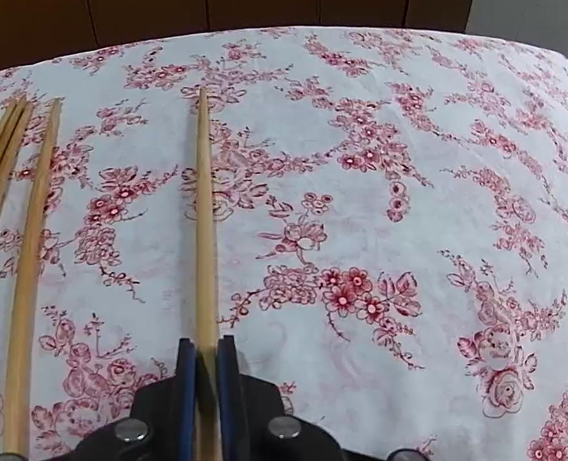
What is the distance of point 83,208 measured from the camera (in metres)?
0.162

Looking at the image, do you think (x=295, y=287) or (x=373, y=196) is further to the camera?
(x=373, y=196)

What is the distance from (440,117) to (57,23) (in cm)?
125.8

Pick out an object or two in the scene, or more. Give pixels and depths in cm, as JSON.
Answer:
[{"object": "single chopstick", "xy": [205, 219], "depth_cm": 16.2}, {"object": "table", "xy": [471, 219], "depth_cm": 18.3}]

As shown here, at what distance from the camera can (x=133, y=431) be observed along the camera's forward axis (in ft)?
0.235

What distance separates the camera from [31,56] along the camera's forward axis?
1.055m

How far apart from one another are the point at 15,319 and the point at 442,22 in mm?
1858

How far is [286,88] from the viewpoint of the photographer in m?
0.237

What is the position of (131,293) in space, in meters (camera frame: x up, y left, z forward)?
(-0.023, 0.055, 0.139)

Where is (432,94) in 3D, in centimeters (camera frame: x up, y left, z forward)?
(9.4, -10.7, 25.9)

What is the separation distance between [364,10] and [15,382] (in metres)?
1.605

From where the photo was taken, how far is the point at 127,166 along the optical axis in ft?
0.595

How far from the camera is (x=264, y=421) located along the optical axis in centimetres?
8.4

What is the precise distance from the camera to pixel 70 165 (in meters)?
0.179

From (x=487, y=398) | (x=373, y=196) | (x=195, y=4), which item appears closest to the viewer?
(x=487, y=398)

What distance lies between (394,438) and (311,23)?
1.493 metres

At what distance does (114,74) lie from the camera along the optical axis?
237 mm

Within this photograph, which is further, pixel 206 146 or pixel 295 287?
pixel 206 146
